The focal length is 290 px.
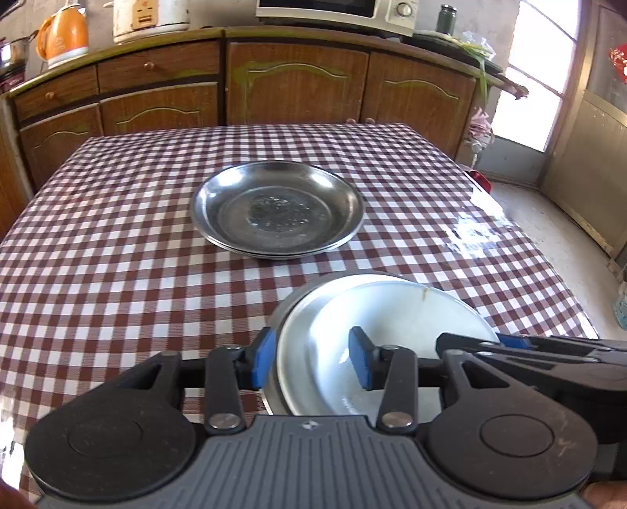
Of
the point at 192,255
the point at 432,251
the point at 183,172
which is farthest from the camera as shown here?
the point at 183,172

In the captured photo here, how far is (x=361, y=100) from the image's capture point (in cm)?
72.1

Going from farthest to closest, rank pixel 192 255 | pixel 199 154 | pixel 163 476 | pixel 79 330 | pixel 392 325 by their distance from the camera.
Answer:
pixel 199 154, pixel 192 255, pixel 79 330, pixel 392 325, pixel 163 476

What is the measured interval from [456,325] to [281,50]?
756mm

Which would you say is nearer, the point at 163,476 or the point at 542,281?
the point at 163,476

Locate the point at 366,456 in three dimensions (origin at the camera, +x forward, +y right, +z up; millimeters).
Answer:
(52, 12, -41)

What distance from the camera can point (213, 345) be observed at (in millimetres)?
250

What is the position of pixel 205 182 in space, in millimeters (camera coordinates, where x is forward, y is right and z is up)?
(376, -148, 117)

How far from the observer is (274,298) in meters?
0.295

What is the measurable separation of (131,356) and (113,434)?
22.1 centimetres

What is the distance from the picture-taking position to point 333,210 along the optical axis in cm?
37.7

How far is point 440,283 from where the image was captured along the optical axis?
0.332 m

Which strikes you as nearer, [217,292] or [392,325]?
[392,325]

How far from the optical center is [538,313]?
30.7cm

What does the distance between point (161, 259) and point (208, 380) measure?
0.281 metres

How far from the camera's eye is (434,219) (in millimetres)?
429

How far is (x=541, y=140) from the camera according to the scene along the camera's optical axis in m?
1.498

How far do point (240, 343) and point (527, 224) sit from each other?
1.730m

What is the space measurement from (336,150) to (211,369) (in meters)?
0.569

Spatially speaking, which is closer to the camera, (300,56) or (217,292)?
(217,292)

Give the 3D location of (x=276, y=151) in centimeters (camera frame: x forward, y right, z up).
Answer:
(54.4, -7.0, 22.8)

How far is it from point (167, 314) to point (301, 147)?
0.436 m

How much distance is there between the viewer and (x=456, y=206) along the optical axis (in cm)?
46.1
